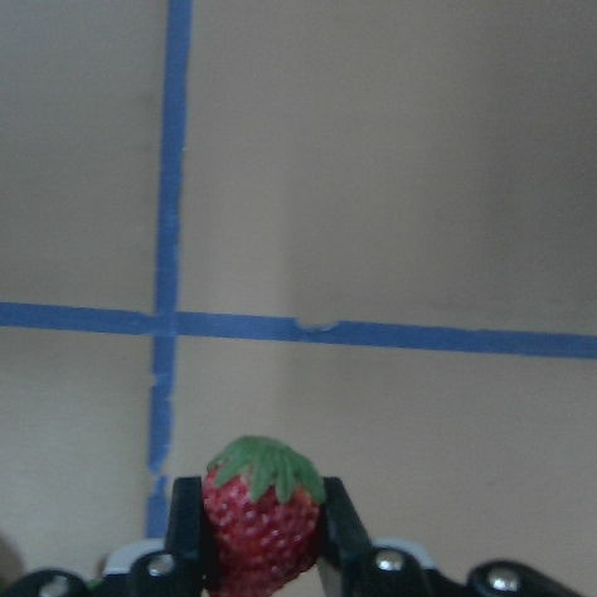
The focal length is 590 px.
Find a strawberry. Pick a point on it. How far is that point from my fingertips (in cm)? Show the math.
Where the fingertips would meet: at (257, 514), depth ≈ 16.0 cm
Strawberry: at (263, 490), depth ≈ 12.9 cm
Ahead = object depth − fingertip depth = 12.9 − 16.0 = -3.1 cm
Right of the fingertips ≈ -0.1 cm
Down from the fingertips ≈ -1.7 cm
Distance = √(ahead² + right² + down²) = √((-3.1)² + (-0.1)² + (-1.7)²) = 3.5 cm
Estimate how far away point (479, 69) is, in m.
0.234
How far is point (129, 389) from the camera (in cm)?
24.1
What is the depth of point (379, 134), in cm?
23.6
